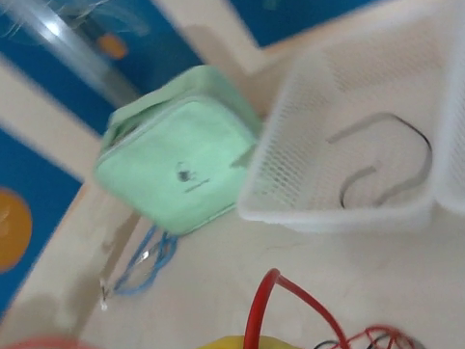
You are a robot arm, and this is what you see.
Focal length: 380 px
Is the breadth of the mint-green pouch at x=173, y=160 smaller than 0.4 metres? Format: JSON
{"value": true}
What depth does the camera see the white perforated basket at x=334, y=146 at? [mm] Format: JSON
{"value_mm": 614}
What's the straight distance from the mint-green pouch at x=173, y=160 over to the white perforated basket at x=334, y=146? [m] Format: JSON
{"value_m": 0.259}
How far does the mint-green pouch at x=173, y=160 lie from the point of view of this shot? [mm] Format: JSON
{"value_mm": 595}
